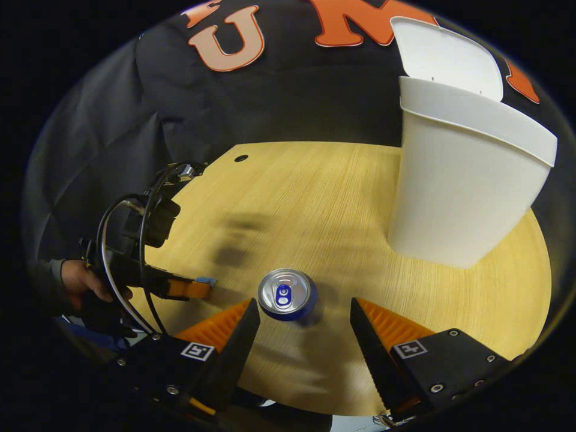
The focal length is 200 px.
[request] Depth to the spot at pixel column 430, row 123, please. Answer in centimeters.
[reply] 12cm
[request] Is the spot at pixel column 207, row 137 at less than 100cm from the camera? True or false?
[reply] true
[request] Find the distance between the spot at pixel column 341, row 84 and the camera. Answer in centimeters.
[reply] 35cm
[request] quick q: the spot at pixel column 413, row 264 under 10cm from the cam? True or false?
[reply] false
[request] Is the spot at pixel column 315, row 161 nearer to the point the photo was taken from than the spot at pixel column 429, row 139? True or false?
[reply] false
